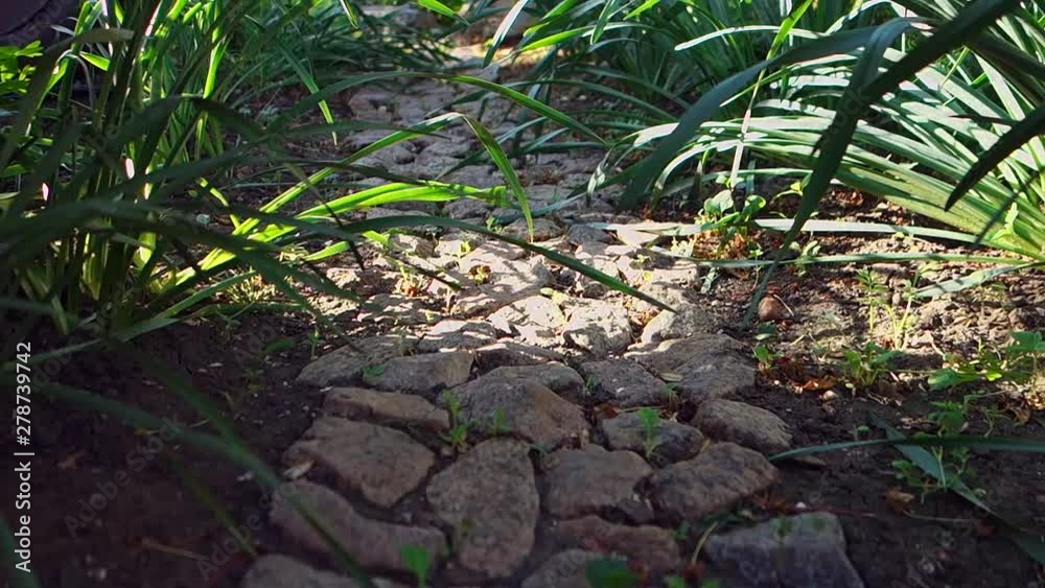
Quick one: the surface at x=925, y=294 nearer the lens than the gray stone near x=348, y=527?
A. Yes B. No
B
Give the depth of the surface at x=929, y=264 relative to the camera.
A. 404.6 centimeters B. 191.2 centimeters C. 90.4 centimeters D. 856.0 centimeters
B
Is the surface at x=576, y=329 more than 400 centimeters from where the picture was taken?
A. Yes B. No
B
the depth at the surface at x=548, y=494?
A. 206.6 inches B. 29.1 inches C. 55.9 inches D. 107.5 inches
C
